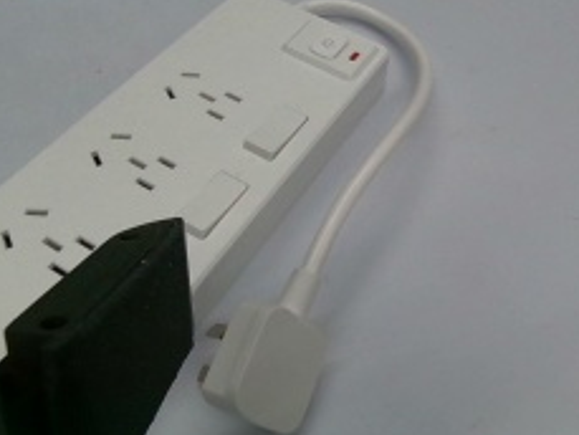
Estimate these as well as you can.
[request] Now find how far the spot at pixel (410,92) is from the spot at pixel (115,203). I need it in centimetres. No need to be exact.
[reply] 16 cm
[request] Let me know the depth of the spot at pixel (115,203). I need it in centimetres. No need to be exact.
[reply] 21 cm
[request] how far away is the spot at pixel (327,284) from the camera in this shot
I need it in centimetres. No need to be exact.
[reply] 22 cm
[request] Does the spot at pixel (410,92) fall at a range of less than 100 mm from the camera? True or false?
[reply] false
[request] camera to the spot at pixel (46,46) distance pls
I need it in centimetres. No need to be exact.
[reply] 30 cm
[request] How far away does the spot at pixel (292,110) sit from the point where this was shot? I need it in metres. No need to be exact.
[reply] 0.24 m
